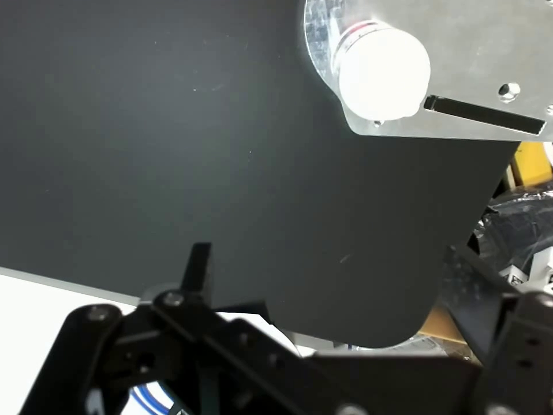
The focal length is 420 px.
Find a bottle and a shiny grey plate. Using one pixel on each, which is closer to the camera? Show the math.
Bottle: at (387, 72), depth ≈ 24.7 cm
Shiny grey plate: at (479, 51), depth ≈ 32.1 cm
Depths: 24.7 < 32.1
Closer to the camera: bottle
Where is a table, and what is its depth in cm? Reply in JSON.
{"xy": [110, 144], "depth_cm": 40.9}
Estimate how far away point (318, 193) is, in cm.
40.9
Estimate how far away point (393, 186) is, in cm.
39.8
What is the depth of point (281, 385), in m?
0.078
